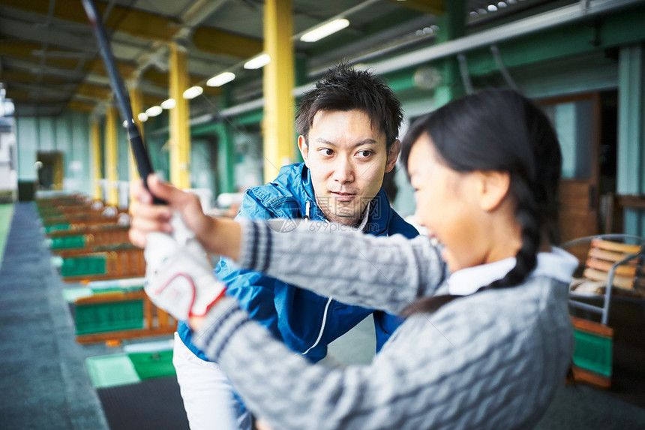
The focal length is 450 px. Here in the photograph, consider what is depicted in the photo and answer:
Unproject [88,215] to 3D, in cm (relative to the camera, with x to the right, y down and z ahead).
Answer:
(-383, 0, 730)

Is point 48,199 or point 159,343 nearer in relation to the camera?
point 159,343

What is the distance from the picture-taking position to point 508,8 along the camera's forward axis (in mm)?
3807

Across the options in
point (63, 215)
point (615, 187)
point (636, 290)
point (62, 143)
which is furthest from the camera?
point (62, 143)

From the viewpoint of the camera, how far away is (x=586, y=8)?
302 cm

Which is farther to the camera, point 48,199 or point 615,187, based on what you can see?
point 48,199

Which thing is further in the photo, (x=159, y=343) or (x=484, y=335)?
(x=159, y=343)

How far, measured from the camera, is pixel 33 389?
229 centimetres

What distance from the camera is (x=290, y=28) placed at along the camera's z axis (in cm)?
234

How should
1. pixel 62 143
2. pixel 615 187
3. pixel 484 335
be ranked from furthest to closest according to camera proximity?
pixel 62 143 → pixel 615 187 → pixel 484 335

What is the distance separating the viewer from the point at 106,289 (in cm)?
402

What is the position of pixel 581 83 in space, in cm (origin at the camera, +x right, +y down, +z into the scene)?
(278, -141, 478)

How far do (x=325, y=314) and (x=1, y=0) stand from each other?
4.95 m

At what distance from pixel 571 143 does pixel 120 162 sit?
14666 millimetres

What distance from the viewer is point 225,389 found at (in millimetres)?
899

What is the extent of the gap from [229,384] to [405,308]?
1.53 feet

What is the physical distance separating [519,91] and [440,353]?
309 millimetres

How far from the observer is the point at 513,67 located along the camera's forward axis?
372 cm

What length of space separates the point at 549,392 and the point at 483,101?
0.31 metres

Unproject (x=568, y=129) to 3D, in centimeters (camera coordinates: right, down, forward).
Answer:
(273, -95, 494)

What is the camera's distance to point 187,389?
0.95m

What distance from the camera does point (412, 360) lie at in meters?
0.40

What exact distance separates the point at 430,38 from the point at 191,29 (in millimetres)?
3045
